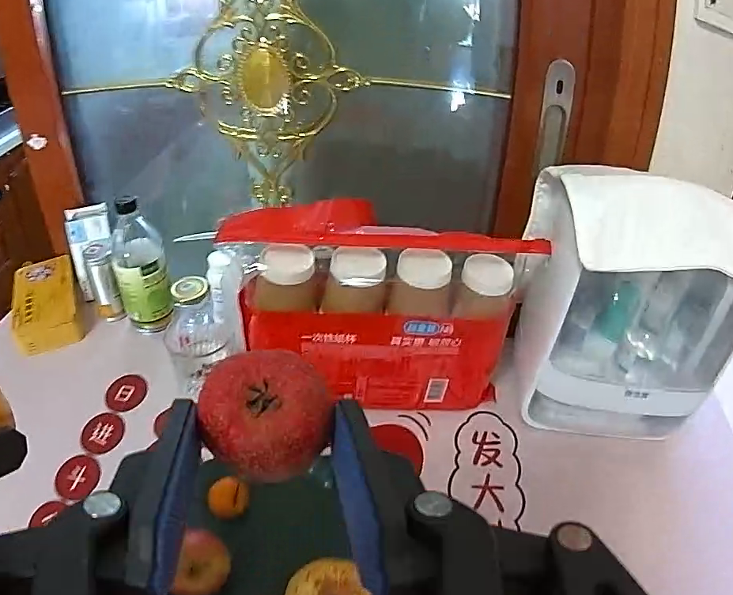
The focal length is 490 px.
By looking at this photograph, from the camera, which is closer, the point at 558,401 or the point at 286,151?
the point at 558,401

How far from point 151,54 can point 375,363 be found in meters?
0.470

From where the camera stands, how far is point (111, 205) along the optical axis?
651mm

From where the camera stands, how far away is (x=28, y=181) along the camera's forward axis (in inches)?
56.34

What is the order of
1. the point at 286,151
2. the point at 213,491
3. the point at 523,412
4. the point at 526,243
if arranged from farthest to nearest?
the point at 286,151 → the point at 523,412 → the point at 526,243 → the point at 213,491

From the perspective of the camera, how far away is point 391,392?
54.2 centimetres

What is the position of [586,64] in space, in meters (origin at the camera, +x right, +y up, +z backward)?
(0.265, 0.257, -0.468)

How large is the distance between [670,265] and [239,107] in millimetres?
516

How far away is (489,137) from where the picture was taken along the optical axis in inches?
22.01

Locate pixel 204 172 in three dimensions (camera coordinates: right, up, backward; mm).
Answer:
(-218, 172, -618)

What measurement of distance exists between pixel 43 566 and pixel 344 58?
56.0 cm

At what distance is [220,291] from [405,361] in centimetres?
25.3

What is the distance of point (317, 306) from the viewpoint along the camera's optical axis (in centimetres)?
48.1

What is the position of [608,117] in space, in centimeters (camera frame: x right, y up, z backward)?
(29.3, 20.2, -48.8)

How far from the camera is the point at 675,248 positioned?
1.258 feet

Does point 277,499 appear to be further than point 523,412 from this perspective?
No

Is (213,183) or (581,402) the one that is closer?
(581,402)

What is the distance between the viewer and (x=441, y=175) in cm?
59.6

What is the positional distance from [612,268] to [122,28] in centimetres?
62.0

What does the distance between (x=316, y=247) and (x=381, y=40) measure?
10.07 inches

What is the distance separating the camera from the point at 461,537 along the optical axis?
7.4cm

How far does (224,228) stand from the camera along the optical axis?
460 millimetres

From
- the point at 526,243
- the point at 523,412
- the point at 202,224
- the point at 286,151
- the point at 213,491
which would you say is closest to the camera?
the point at 213,491
